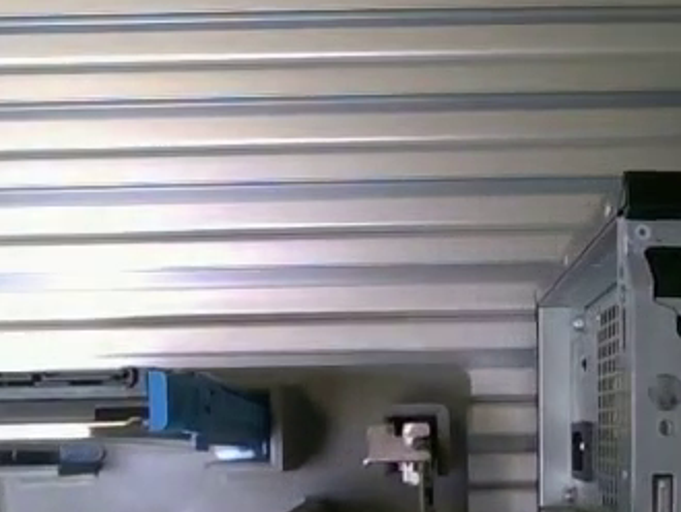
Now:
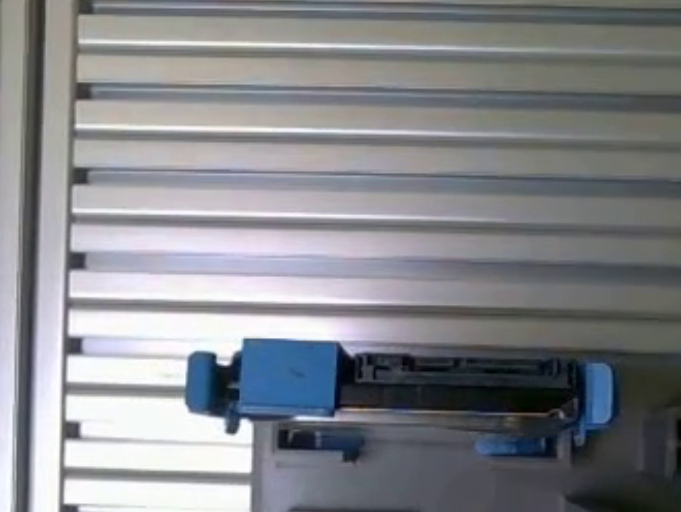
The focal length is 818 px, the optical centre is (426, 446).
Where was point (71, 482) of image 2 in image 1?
out of view
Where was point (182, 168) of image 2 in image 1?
out of view
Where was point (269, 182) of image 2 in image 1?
[2, 200]
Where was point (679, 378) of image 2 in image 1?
[416, 375]
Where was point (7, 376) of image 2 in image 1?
out of view
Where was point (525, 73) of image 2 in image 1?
[250, 79]
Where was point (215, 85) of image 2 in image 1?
out of view
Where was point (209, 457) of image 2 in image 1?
out of view
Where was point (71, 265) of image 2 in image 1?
out of view
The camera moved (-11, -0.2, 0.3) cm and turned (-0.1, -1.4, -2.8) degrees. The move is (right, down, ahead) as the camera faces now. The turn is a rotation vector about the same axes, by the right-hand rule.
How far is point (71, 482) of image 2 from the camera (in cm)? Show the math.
Same point in image 1: out of view, so can't triangulate
Estimated depth ≈ 38.2 cm
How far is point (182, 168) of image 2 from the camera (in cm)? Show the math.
Same point in image 1: out of view, so can't triangulate
Estimated depth ≈ 38.0 cm
